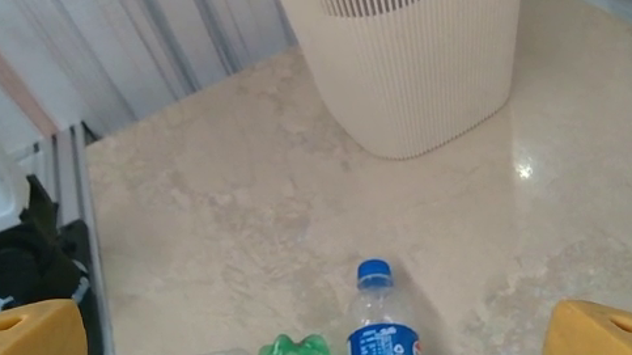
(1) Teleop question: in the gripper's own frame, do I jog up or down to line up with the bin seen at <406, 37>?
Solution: Down
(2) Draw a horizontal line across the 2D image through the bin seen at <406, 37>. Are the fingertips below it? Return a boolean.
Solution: True
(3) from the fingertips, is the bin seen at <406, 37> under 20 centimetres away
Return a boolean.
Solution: False
